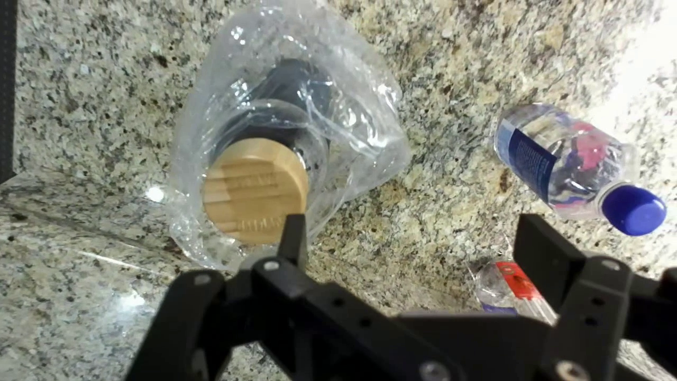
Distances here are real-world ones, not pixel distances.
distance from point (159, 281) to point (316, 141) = 21.7cm
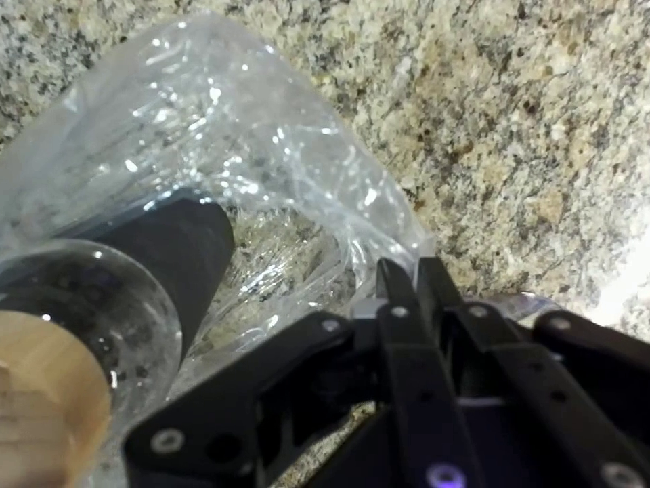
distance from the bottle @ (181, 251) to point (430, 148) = 18.7cm
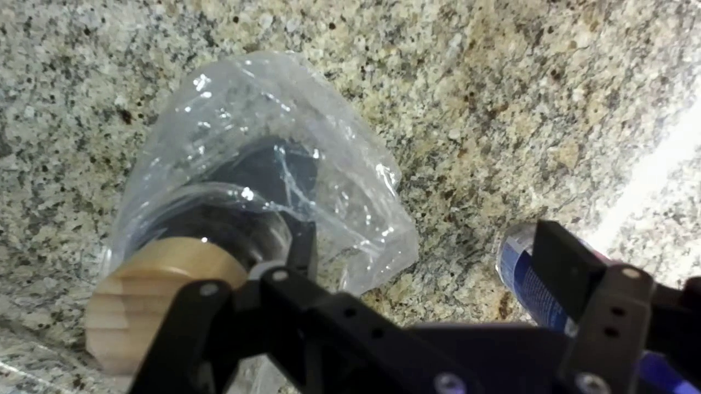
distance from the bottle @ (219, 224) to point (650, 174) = 37.1cm
